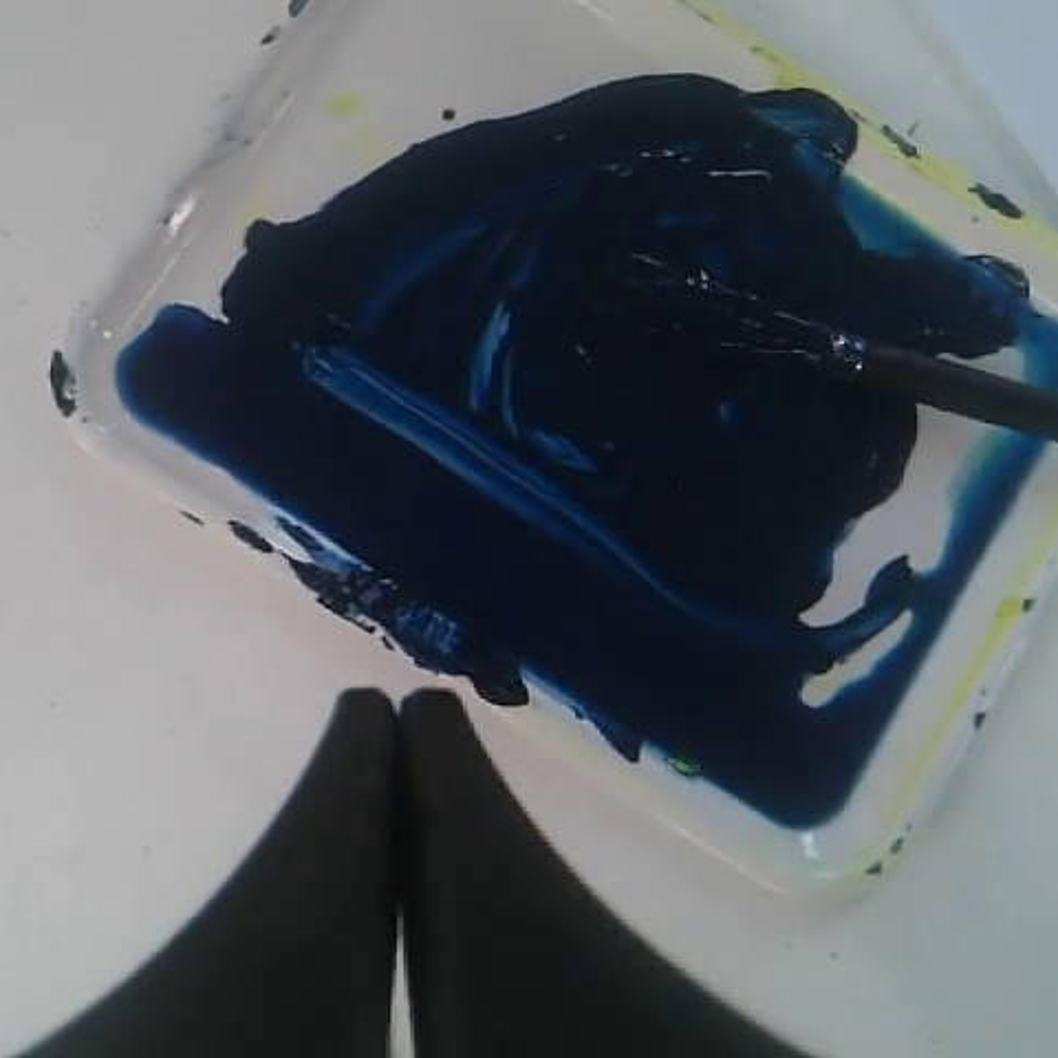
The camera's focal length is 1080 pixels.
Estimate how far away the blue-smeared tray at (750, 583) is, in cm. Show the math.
Real span ≈ 25.8 cm
Edge pixels: (229, 126), (1025, 632)
Apparent span = √((1025 − 229)² + (632 − 126)²) = 943 px
Depth = focal length × real span / apparent span = 1080 × 25.8 / 943 = 29.5 cm
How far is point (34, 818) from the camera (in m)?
0.280
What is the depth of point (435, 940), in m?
0.075
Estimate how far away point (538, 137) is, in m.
0.307
